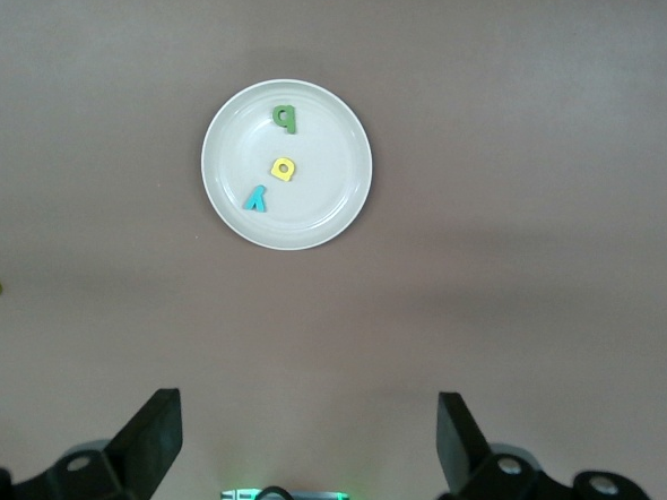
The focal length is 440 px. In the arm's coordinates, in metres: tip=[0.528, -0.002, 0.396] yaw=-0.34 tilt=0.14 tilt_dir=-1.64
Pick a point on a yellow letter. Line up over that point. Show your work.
Yellow letter: pixel (283, 170)
Going straight down, the gripper lands at: (318, 213)
Error right in the picture ~ -0.041 m
Error up in the picture ~ 0.054 m
Picture right, in the arm's axes = (cos(yaw), sin(yaw)) = (cos(-0.34), sin(-0.34)) = (0.943, -0.333)
Picture up, in the arm's axes = (-sin(yaw), cos(yaw)) = (0.333, 0.943)
Move = error right * picture right + error up * picture up = -0.041 * (0.943, -0.333) + 0.054 * (0.333, 0.943) = (-0.021, 0.065) m
New position = tip + move = (0.528, -0.002) + (-0.021, 0.065) = (0.507, 0.063) m
Length of the move = sqrt((-0.021)**2 + 0.065**2) = 0.068 m
Lined up before moving (within 0.02 m)? 0.068 >= 0.02, so no
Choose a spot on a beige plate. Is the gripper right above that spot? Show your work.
Beige plate: pixel (328, 196)
Going straight down, the gripper lands at: (318, 213)
Error right in the picture ~ 0.014 m
Error up in the picture ~ 0.022 m
Picture right, in the arm's axes = (cos(yaw), sin(yaw)) = (cos(-0.34), sin(-0.34)) = (0.943, -0.333)
Picture up, in the arm's axes = (-sin(yaw), cos(yaw)) = (0.333, 0.943)
Move = error right * picture right + error up * picture up = 0.014 * (0.943, -0.333) + 0.022 * (0.333, 0.943) = (0.021, 0.016) m
New position = tip + move = (0.528, -0.002) + (0.021, 0.016) = (0.549, 0.014) m
Length of the move = sqrt(0.021**2 + 0.016**2) = 0.026 m
Lined up (within 0.02 m)? 0.026 >= 0.02, so no
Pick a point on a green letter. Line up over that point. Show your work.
Green letter: pixel (283, 117)
Going straight down, the gripper lands at: (318, 213)
Error right in the picture ~ -0.038 m
Error up in the picture ~ 0.116 m
Picture right, in the arm's axes = (cos(yaw), sin(yaw)) = (cos(-0.34), sin(-0.34)) = (0.943, -0.333)
Picture up, in the arm's axes = (-sin(yaw), cos(yaw)) = (0.333, 0.943)
Move = error right * picture right + error up * picture up = -0.038 * (0.943, -0.333) + 0.116 * (0.333, 0.943) = (0.003, 0.122) m
New position = tip + move = (0.528, -0.002) + (0.003, 0.122) = (0.531, 0.120) m
Length of the move = sqrt(0.003**2 + 0.122**2) = 0.122 m
Lined up before moving (within 0.02 m)? 0.122 >= 0.02, so no
